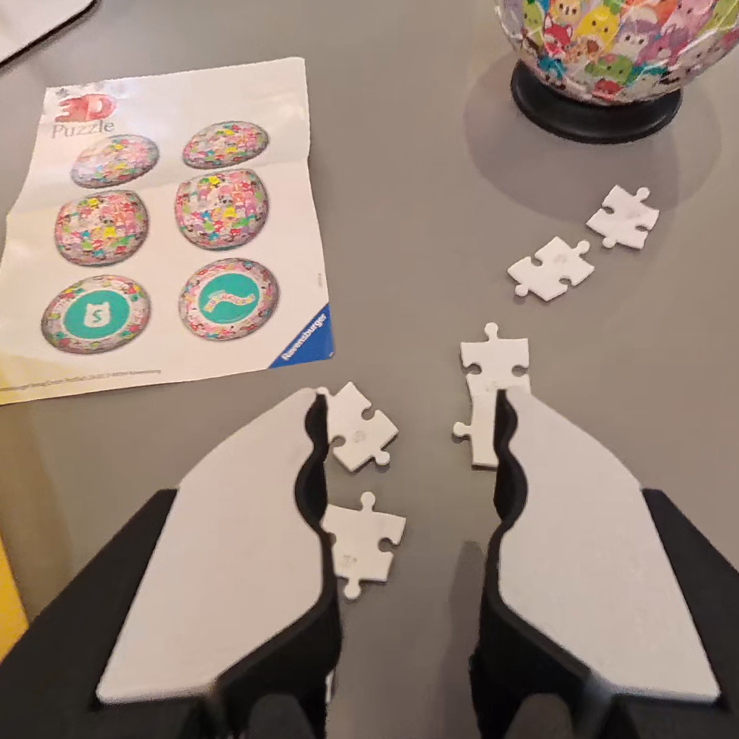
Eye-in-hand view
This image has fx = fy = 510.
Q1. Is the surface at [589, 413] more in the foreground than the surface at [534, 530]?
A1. no

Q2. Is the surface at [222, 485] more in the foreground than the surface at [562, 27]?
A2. yes

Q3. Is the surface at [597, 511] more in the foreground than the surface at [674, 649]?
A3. no

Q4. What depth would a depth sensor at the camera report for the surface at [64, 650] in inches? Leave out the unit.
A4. 2.6

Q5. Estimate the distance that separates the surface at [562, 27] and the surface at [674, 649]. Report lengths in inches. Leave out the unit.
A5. 9.5

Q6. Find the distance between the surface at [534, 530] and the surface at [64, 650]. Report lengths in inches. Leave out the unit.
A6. 2.7

